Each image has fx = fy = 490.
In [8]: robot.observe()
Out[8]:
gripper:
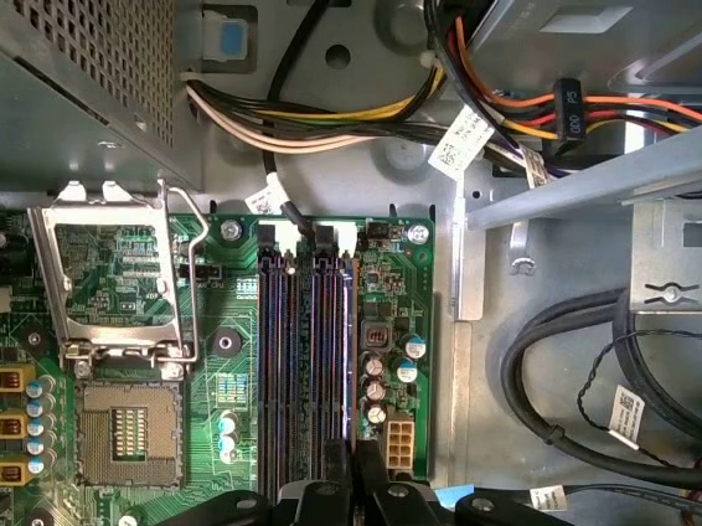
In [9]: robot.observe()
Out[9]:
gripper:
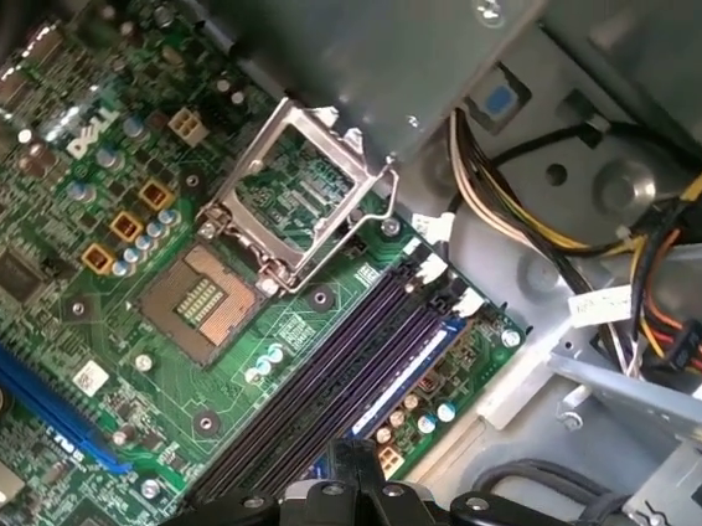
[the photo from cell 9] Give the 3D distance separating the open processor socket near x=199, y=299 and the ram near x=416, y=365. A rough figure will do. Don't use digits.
Ninety-six millimetres
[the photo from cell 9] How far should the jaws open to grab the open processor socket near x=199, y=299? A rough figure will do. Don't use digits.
Forty-one millimetres
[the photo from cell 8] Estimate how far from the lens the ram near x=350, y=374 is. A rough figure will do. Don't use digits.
One hundred eighty millimetres
